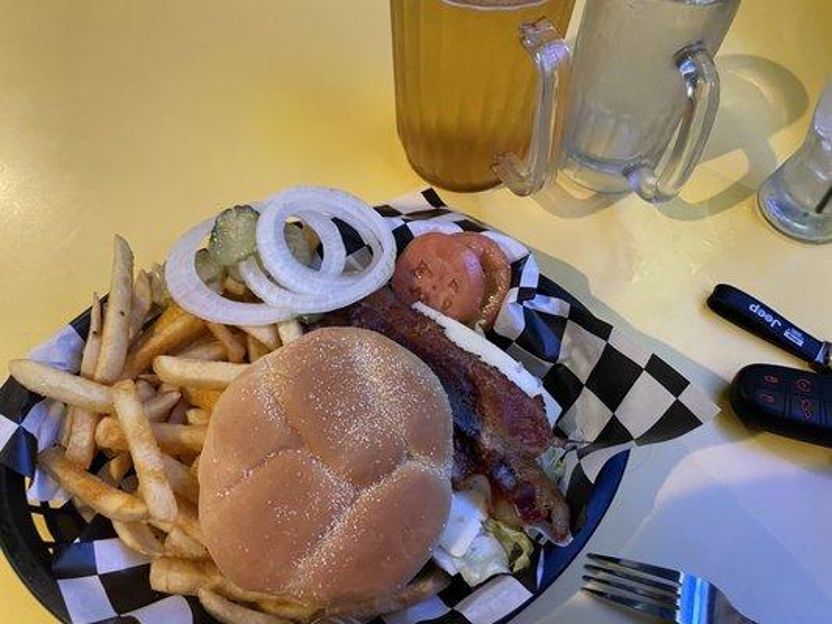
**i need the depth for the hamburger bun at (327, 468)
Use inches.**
21.1

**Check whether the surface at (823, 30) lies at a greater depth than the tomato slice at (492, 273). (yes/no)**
yes

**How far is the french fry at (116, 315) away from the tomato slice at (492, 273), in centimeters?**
18.8

